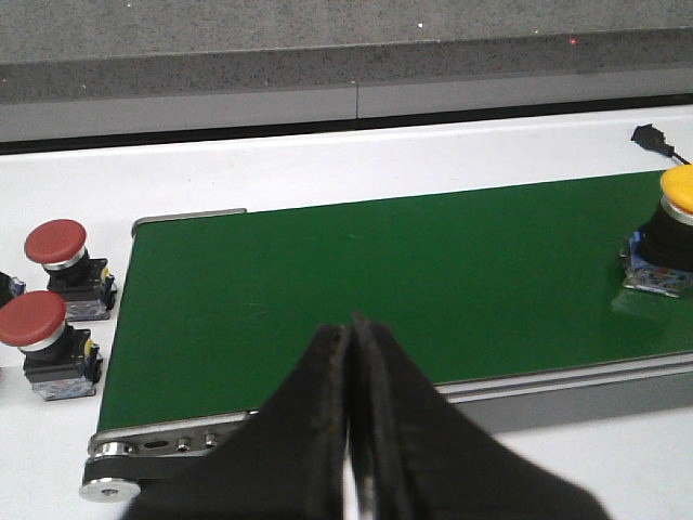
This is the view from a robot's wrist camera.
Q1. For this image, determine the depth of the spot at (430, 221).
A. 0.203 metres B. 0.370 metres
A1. B

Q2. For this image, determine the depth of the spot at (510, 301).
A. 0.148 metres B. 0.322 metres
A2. B

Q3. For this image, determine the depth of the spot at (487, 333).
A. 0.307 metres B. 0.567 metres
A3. A

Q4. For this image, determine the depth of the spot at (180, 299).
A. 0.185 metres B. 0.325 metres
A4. B

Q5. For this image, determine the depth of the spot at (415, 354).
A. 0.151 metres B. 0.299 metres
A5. B

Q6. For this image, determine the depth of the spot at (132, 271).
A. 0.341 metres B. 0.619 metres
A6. A

